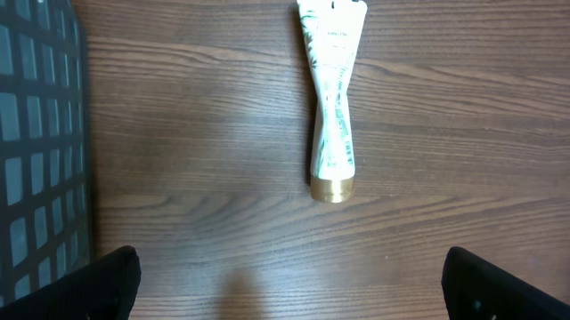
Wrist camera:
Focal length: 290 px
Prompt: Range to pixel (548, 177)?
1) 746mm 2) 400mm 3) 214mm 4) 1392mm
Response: 2

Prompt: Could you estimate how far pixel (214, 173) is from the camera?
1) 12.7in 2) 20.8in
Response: 1

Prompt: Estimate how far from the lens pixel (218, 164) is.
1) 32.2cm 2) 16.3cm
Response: 1

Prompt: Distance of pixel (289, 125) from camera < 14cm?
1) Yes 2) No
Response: 2

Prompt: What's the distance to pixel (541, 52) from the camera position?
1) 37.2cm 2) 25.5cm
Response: 1

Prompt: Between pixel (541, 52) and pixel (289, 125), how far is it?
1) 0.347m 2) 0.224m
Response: 1

